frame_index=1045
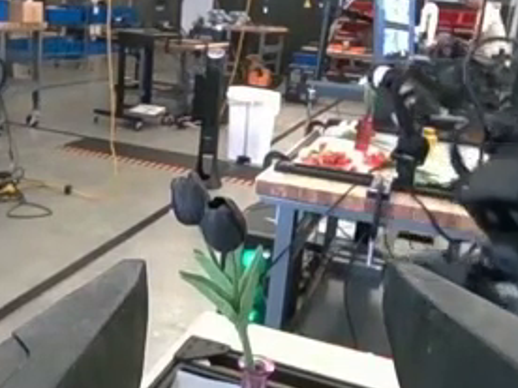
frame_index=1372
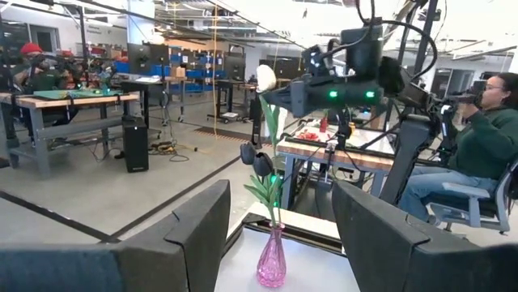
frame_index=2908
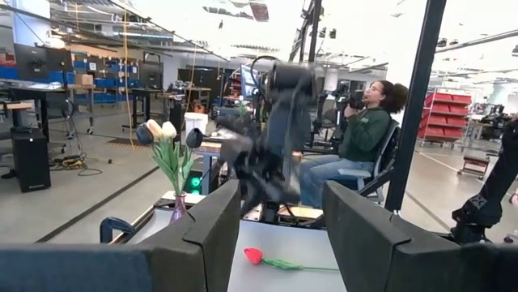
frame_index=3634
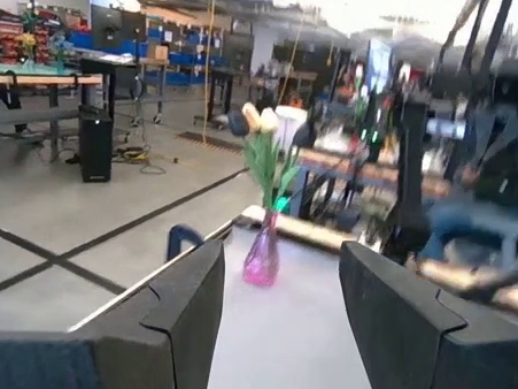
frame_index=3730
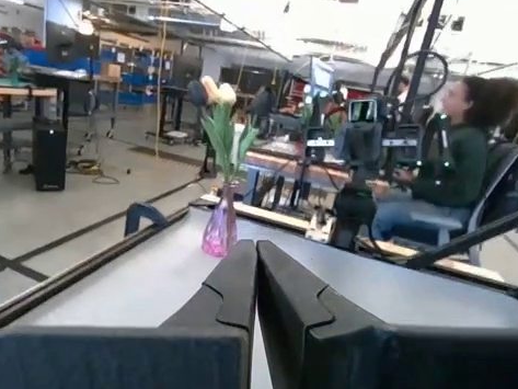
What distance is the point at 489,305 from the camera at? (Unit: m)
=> 0.69 metres
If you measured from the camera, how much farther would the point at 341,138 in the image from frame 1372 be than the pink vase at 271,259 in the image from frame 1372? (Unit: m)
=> 1.16 metres
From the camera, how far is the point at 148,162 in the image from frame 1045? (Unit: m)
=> 4.92 metres
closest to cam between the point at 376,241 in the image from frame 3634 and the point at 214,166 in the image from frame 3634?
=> the point at 376,241 in the image from frame 3634
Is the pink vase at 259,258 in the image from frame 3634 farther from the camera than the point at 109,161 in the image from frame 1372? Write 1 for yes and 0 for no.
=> 0
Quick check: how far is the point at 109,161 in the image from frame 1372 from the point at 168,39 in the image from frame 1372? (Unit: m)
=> 3.24 metres
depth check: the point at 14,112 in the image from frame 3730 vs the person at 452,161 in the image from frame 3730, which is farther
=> the point at 14,112 in the image from frame 3730
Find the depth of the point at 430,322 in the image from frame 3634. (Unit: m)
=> 0.06 metres
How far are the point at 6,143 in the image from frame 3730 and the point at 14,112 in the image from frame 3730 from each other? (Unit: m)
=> 0.34 metres
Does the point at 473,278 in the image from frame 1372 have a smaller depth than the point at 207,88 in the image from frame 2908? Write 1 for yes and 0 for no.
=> 1
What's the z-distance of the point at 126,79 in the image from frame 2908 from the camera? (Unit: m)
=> 5.18 metres
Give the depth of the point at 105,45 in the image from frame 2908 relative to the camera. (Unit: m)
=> 5.04 metres
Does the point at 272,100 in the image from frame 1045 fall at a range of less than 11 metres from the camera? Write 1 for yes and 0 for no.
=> 1
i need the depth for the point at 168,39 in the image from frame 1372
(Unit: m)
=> 5.51 metres
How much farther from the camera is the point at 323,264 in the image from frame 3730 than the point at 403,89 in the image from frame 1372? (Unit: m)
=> 0.26 metres
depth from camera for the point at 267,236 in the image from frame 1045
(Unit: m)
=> 2.26 metres
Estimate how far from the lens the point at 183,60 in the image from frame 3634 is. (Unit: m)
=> 5.54 metres
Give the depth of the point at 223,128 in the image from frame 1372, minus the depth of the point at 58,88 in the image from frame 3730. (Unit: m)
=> 1.87 metres
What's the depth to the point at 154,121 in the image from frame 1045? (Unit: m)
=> 5.93 metres
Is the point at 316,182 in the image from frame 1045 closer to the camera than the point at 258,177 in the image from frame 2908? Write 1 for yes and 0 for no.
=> 0
